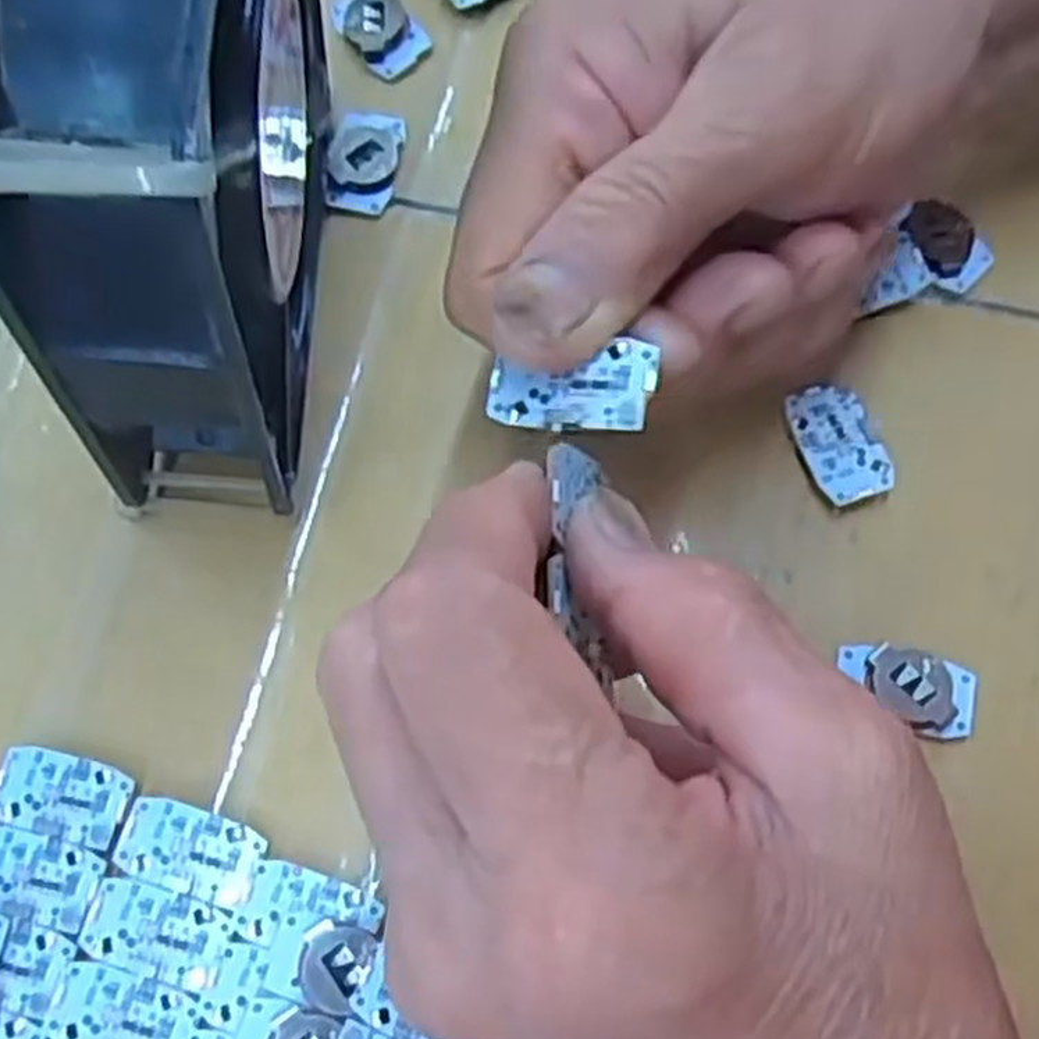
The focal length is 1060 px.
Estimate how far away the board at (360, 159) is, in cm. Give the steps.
Opposite edges: (365, 113), (365, 217)
Real size ≈ 2.7 cm
Apparent size = 217 - 113 = 104 px
Depth = focal length * real size / apparent size = 1060 * 2.7 / 104 = 27.5 cm
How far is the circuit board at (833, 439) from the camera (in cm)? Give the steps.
Opposite edges: (809, 386), (869, 501)
Real size ≈ 3.0 cm
Apparent size = sqrt((869 - 809)^2 + (501 - 386)^2) = 130 px
Depth = focal length * real size / apparent size = 1060 * 3.0 / 130 = 24.5 cm
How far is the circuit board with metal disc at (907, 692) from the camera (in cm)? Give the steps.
Opposite edges: (835, 660), (976, 709)
Real size ≈ 3.3 cm
Apparent size = sqrt((976 - 835)^2 + (709 - 660)^2) = 149 px
Depth = focal length * real size / apparent size = 1060 * 3.3 / 149 = 23.5 cm
